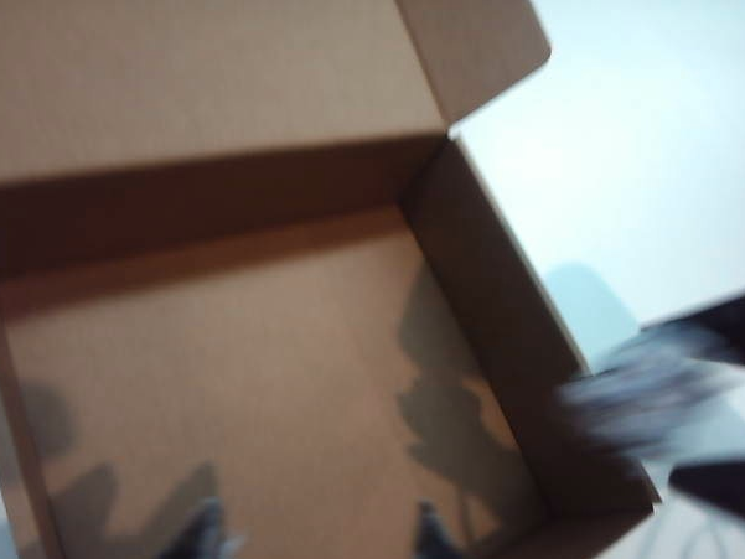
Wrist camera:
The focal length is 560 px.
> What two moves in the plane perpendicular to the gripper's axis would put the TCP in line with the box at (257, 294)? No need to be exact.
0.05 m left; 0.04 m down
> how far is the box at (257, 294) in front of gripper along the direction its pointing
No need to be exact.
0.16 m
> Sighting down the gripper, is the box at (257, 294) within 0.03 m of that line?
no
